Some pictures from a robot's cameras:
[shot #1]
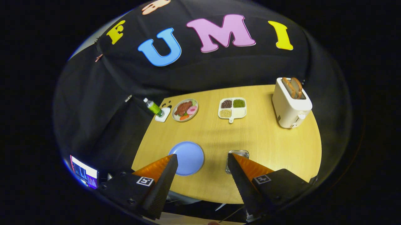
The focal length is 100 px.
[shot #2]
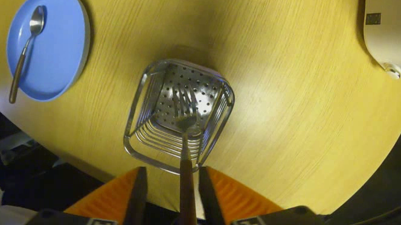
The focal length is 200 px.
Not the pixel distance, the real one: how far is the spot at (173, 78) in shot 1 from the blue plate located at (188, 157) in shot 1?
Estimated: 682 millimetres.

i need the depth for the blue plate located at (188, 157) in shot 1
Estimated at 465 millimetres.

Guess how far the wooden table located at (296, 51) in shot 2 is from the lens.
Looks like 226 millimetres.

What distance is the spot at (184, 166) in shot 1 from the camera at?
437 millimetres from the camera.

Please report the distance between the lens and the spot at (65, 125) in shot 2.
Around 280 millimetres.

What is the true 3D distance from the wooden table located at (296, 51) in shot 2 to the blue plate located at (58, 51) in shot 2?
I'd say 348 millimetres.

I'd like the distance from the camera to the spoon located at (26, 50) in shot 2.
It's 222 millimetres away.

